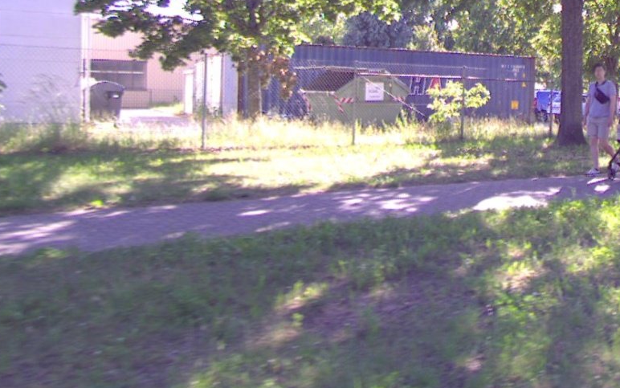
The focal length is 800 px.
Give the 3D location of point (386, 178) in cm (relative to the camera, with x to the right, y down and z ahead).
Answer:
(107, -20, 1113)

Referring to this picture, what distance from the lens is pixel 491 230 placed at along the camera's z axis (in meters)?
7.20

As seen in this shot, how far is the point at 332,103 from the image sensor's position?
2637 cm

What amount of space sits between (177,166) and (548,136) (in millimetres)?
7988

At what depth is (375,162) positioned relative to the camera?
13.3m

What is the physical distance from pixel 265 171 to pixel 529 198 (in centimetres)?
395

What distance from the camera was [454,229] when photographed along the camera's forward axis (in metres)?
7.05

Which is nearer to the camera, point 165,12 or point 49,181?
point 49,181

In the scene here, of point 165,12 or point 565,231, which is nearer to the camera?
point 565,231

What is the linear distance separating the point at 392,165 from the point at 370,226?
5.71m

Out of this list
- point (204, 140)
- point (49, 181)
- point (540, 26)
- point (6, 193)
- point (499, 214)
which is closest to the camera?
point (499, 214)

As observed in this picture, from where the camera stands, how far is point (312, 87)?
26432 millimetres

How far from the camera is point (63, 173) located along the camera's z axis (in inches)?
428

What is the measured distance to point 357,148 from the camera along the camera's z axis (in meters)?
15.5

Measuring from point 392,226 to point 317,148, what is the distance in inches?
335

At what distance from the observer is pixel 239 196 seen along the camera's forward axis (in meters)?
9.82

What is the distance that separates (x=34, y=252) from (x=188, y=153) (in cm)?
779

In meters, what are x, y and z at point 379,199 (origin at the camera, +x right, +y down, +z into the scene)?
(0.83, 0.07, 9.56)

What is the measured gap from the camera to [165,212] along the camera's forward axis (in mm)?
8738

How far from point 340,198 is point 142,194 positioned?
220cm

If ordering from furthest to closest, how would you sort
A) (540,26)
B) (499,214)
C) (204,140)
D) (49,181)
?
1. (540,26)
2. (204,140)
3. (49,181)
4. (499,214)

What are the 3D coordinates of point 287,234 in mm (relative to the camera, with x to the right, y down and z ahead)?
(-173, 324, 7032)

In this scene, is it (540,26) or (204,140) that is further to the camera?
(540,26)
